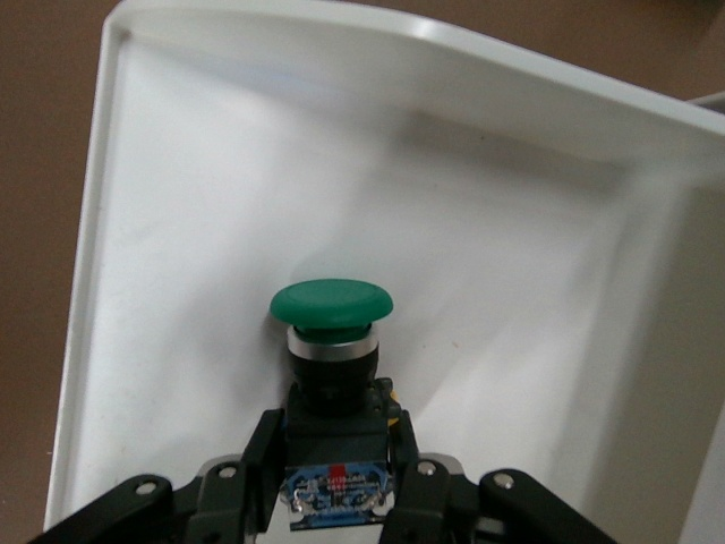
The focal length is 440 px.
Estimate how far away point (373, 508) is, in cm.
14.0
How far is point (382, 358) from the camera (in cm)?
16.7
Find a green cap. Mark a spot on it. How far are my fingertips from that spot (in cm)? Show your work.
Where the fingertips would meet: at (336, 433), depth ≈ 16.4 cm
Green cap: at (331, 311), depth ≈ 13.0 cm
Forward = object depth − fingertip depth = 13.0 − 16.4 = -3.4 cm
Right of the fingertips ≈ 0.1 cm
Down from the fingertips ≈ -4.9 cm
Distance = √(forward² + right² + down²) = √((-3.4)² + 0.1² + (-4.9)²) = 6.0 cm
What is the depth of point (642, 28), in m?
0.25
